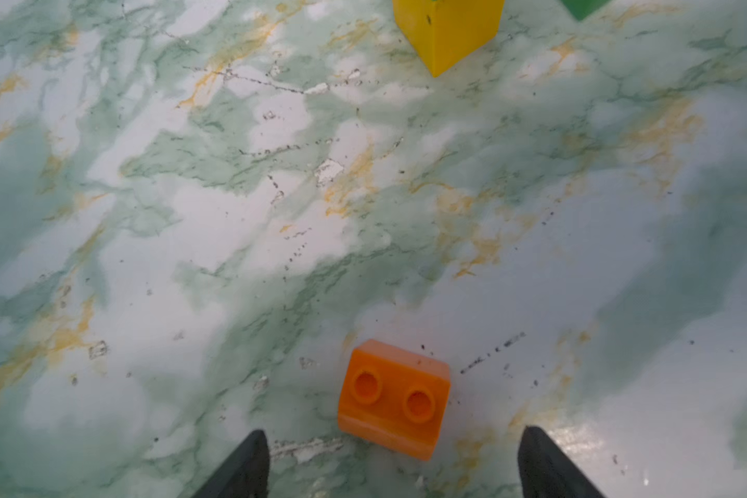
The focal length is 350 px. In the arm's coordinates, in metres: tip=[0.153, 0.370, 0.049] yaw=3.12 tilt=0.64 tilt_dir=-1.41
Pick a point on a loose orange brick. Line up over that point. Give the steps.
Loose orange brick: pixel (393, 399)
Going straight down, the gripper lands at: (393, 432)
Gap right in the image: about 0.000 m
Gap up in the image: about 0.009 m
Image right, in the arm's axes = (cos(yaw), sin(yaw)) = (cos(3.12), sin(3.12)) = (-1.000, 0.022)
Image up, in the arm's axes = (-sin(yaw), cos(yaw)) = (-0.022, -1.000)
Move = gap right * image right + gap up * image up = 0.000 * (-1.000, 0.022) + 0.009 * (-0.022, -1.000) = (0.000, -0.009) m
Goal = tip + move = (0.153, 0.370) + (0.000, -0.009) = (0.153, 0.361) m
Length of the move = sqrt(0.000^2 + (-0.009)^2) = 0.009 m
Lined up to begin with (within 0.02 m)? 0.009 < 0.02, so yes
